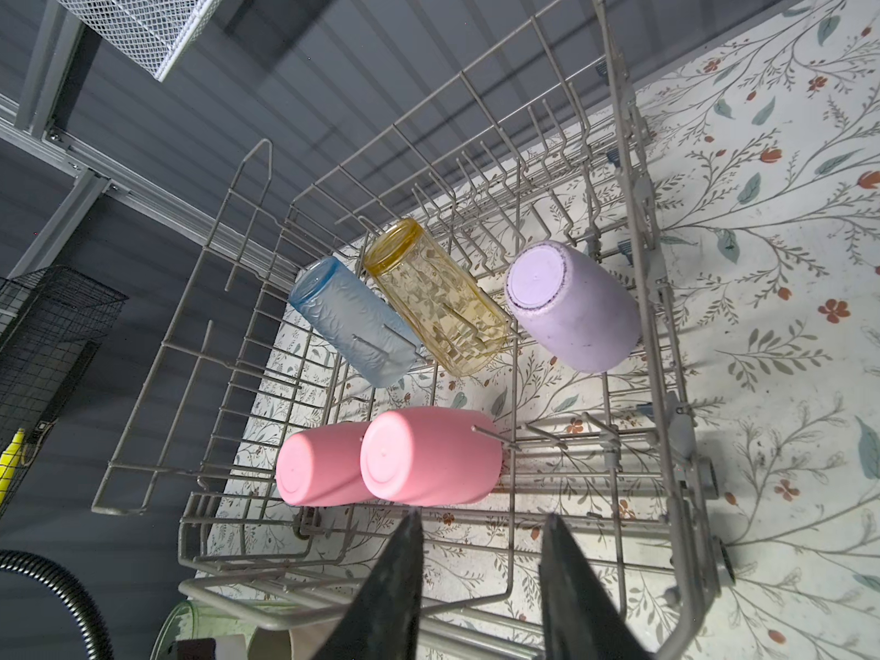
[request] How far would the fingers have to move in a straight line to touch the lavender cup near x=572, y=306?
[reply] 16.4 centimeters.
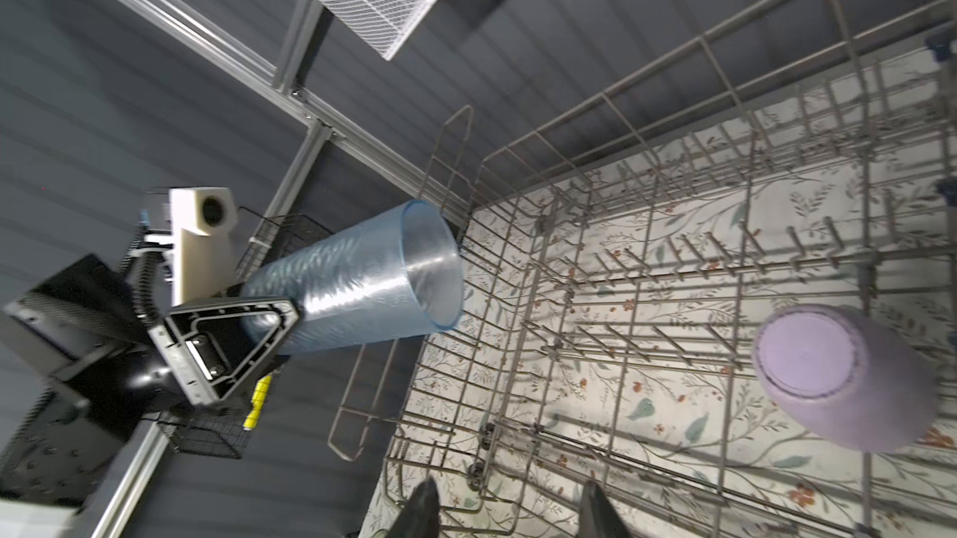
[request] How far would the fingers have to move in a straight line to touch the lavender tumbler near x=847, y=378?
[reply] 18.7 centimeters.
